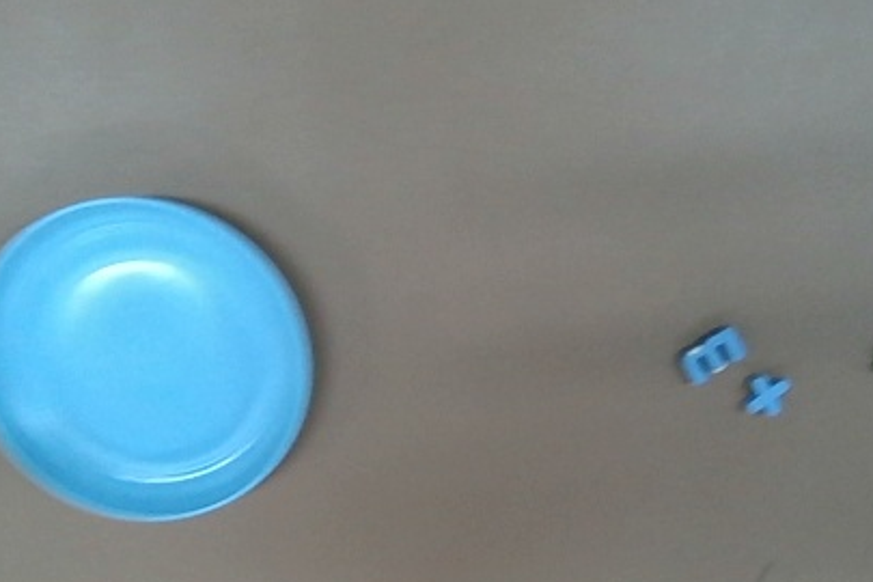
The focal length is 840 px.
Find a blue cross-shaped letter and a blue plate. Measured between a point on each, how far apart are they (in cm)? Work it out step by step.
Blue cross-shaped letter: pixel (768, 389), depth ≈ 54.0 cm
Blue plate: pixel (139, 367), depth ≈ 51.7 cm
Offset across the image ≈ 40.1 cm
Depth offset = 54.0 - 51.7 = 2.3 cm
Distance = √(offset across the image² + depth offset²) = √(40.1² + 2.3²) = 40.2 cm
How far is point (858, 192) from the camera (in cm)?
50.8
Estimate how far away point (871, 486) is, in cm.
57.3
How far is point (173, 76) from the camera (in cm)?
47.0
